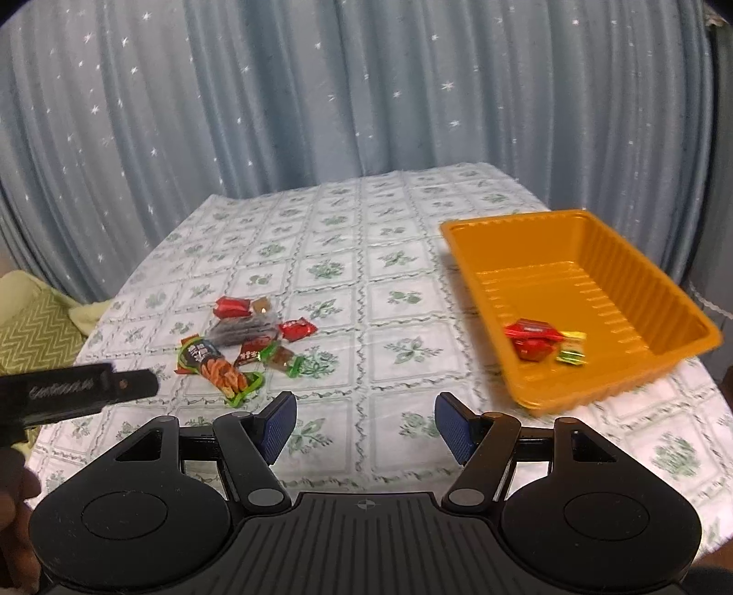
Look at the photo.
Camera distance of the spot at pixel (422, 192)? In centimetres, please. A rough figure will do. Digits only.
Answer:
65
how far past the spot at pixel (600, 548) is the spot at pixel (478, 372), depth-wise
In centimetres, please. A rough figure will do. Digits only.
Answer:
26
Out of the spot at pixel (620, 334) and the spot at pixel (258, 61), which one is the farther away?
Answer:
spot at pixel (258, 61)
